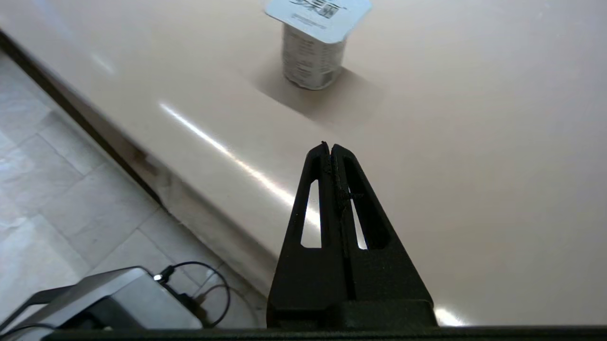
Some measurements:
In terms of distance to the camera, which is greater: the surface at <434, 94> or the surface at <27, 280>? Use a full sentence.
Looking at the surface at <434, 94> and the surface at <27, 280>, the one further back is the surface at <27, 280>.
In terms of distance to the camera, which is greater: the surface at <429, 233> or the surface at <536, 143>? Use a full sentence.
Looking at the surface at <429, 233> and the surface at <536, 143>, the one further back is the surface at <536, 143>.
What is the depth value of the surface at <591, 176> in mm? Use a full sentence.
Seen from the camera, the surface at <591, 176> lies at a depth of 246 millimeters.
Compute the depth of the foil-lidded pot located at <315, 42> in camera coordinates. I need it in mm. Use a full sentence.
The image puts the foil-lidded pot located at <315, 42> at a depth of 237 millimeters.
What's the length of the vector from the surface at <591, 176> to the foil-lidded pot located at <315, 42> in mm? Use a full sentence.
The actual distance between the surface at <591, 176> and the foil-lidded pot located at <315, 42> is close to 245 millimeters.
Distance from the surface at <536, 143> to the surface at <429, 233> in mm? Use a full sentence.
Measured point to point, the surface at <429, 233> and the surface at <536, 143> are 135 millimeters apart.
